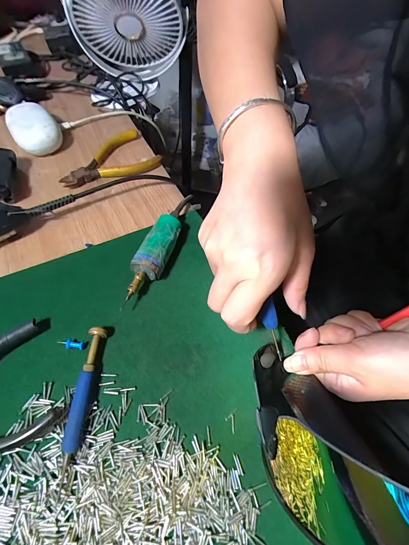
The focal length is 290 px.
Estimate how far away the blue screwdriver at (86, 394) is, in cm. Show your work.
Opposite edges: (99, 326), (62, 479)
Real span parallel to the image plane ≈ 11.6 cm
Apparent span = sqrt((99 - 62)^2 + (479 - 326)^2) = 157 px
Distance from the camera = focal length * real span / apparent span = 290 * 11.6 / 157 = 21.4 cm
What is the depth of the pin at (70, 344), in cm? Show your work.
Opposite edges: (57, 343), (87, 345)
Real span parallel to the image plane ≈ 2.4 cm
Apparent span = sqrt((87 - 57)^2 + (345 - 343)^2) = 30 px
Distance from the camera = focal length * real span / apparent span = 290 * 2.4 / 30 = 23.2 cm
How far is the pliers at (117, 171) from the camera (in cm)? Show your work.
Opposite edges: (59, 180), (162, 157)
Real span parallel to the image plane ≈ 13.3 cm
Apparent span = sqrt((162 - 59)^2 + (180 - 157)^2) = 106 px
Distance from the camera = focal length * real span / apparent span = 290 * 13.3 / 106 = 36.4 cm
